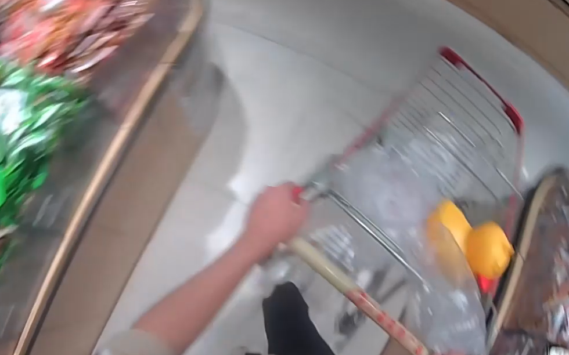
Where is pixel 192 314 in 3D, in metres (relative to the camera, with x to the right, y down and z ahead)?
(-0.107, 0.165, 0.398)

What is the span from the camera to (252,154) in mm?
1602

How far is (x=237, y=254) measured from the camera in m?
0.459

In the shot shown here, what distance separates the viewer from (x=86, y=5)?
58.2 cm

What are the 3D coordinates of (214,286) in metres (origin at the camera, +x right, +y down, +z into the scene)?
(-0.084, 0.136, 0.425)

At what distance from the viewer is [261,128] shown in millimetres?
1679

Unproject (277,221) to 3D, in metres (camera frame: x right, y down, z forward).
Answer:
(-0.009, 0.064, 0.515)

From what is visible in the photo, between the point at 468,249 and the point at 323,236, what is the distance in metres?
0.905

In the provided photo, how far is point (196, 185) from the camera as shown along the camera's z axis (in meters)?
1.442

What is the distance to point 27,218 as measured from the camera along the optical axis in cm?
56.0

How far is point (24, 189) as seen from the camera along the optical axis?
1.730 ft

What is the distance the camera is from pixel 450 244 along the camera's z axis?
60.5 cm

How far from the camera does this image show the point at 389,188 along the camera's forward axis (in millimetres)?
784
